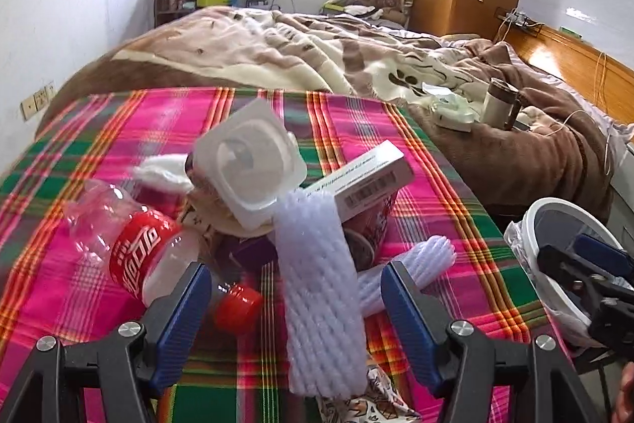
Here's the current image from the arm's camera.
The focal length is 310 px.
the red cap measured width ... 2.2 cm
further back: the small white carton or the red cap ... the small white carton
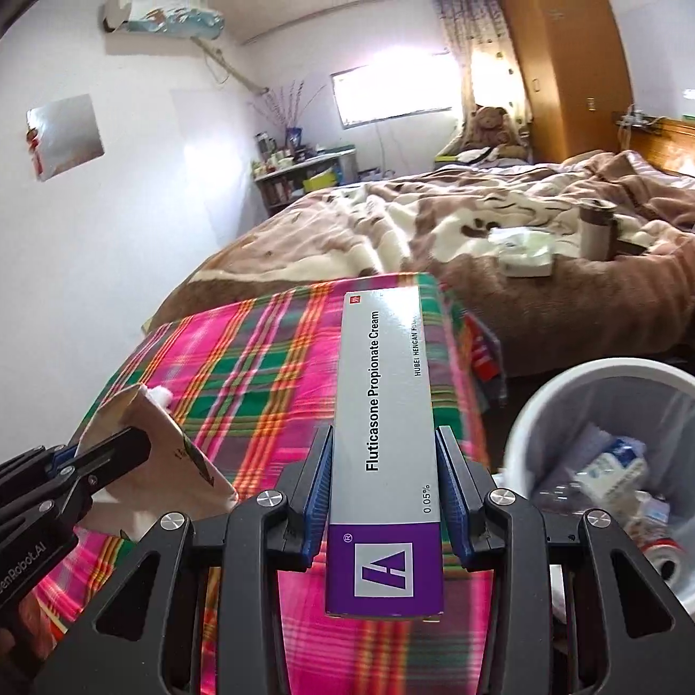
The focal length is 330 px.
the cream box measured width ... 3.3 cm
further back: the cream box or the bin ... the bin
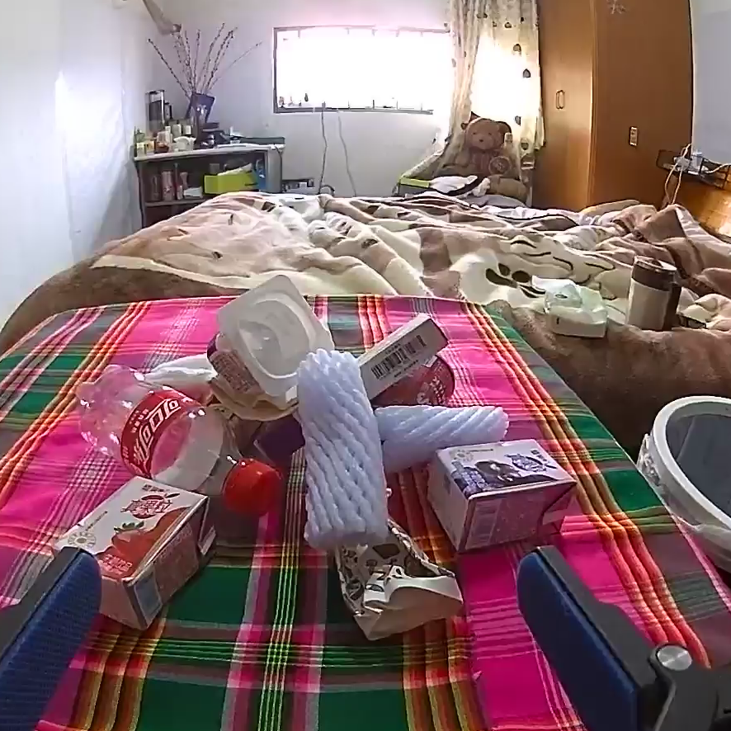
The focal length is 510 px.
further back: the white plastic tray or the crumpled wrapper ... the white plastic tray
